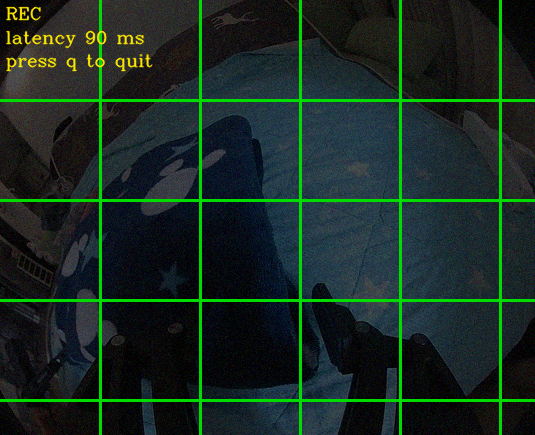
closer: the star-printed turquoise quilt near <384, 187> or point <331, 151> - The star-printed turquoise quilt near <384, 187>
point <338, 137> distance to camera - 24.9 centimeters
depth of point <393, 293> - 13.1 centimeters
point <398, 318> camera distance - 12.0 centimeters
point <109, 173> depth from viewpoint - 76.7 centimeters
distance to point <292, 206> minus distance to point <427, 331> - 8.8 centimeters
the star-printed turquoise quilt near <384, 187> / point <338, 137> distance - 10.8 centimeters
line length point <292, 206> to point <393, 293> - 11.9 centimeters
